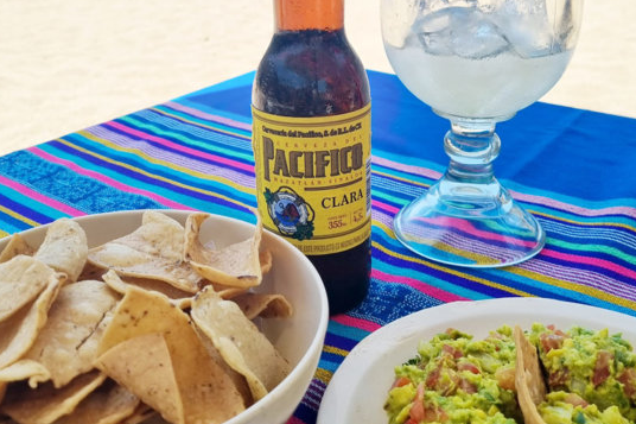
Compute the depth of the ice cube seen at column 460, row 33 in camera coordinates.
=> About 0.516 metres.
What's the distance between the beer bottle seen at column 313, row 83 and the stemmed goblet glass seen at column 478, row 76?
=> About 0.102 metres.
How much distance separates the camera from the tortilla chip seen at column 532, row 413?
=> About 0.344 metres.
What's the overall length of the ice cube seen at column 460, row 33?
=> About 0.048 metres.
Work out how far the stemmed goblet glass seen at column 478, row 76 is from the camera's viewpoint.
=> About 0.512 metres.
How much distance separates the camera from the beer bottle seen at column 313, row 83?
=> About 0.458 metres.
